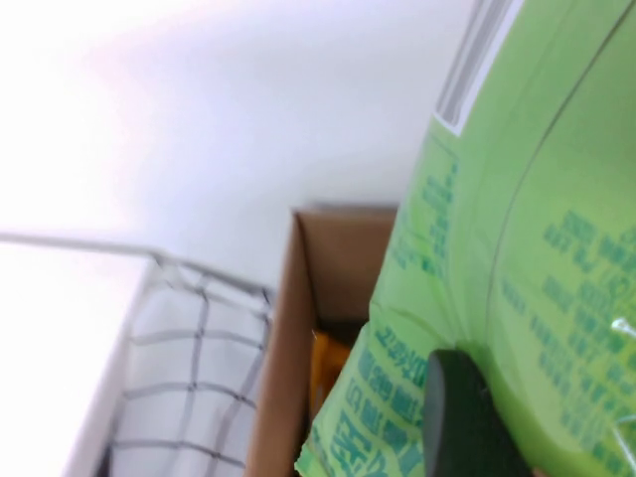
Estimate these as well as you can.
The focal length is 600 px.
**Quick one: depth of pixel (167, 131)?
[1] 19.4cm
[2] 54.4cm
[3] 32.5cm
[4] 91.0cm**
[3]

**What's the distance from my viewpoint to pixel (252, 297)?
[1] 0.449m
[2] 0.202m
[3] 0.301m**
[1]

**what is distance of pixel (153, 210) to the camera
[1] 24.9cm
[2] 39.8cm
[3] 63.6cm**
[2]

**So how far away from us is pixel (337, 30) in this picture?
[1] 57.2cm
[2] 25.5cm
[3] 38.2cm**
[2]

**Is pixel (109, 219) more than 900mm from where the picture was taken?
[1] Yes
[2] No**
[2]

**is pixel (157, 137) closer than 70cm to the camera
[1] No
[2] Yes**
[2]

